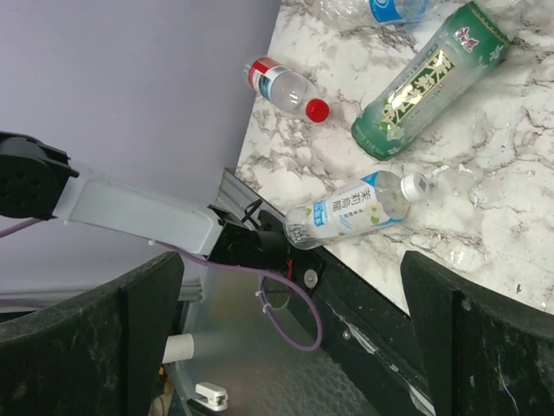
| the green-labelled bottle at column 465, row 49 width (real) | 2.2 inches |
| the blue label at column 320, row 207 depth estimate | 18.7 inches |
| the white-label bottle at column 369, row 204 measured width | 2.4 inches |
